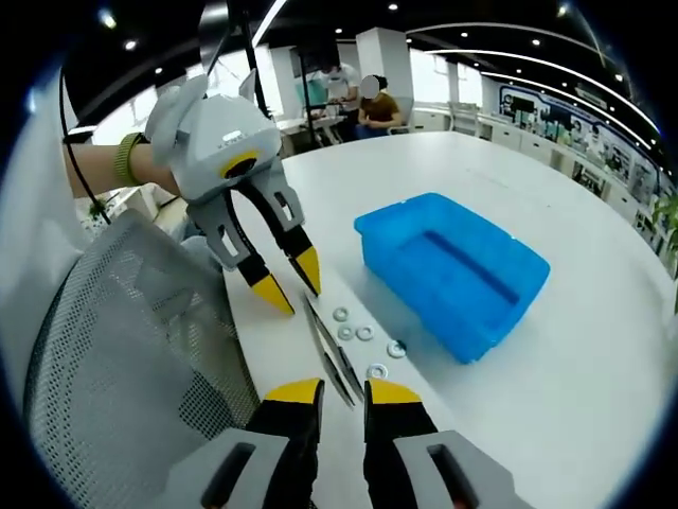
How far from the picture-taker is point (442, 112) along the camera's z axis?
2232mm

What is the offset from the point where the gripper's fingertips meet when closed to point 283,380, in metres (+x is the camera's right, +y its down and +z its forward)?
(-0.051, 0.025, 0.033)

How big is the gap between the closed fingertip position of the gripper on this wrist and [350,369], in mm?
37

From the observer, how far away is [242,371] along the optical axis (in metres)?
0.181

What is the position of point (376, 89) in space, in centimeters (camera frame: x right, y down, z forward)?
(30.5, -161.5, 148.3)

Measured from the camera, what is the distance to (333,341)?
0.592 ft

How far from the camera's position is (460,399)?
0.423 feet

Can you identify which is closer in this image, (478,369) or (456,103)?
(478,369)

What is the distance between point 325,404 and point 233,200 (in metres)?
0.463

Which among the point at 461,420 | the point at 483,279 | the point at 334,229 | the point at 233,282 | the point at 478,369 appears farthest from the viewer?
the point at 334,229

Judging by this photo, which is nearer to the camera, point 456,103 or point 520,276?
point 520,276

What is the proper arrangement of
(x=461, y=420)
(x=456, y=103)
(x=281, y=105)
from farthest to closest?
(x=281, y=105)
(x=456, y=103)
(x=461, y=420)

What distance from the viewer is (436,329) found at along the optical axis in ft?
0.539

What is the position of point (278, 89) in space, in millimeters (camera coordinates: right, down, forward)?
(-1188, -3356, 2985)

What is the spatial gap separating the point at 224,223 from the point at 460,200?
13.97 inches

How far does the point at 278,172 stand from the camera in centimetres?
16.9

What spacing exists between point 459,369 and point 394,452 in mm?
128

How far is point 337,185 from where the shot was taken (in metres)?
0.419

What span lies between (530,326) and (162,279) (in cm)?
37.3

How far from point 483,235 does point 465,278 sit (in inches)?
1.97

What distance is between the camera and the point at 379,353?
0.168 meters

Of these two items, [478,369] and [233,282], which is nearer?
[478,369]

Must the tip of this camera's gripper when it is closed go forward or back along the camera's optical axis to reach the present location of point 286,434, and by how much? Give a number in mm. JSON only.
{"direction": "back", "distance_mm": 70}

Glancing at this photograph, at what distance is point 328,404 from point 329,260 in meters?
0.158

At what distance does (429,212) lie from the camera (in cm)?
25.2

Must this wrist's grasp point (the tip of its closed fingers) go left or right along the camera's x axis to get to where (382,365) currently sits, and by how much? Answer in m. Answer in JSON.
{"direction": "right", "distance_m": 0.027}

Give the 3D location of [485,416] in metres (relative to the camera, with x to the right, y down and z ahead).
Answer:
(0.106, 0.107, 0.113)
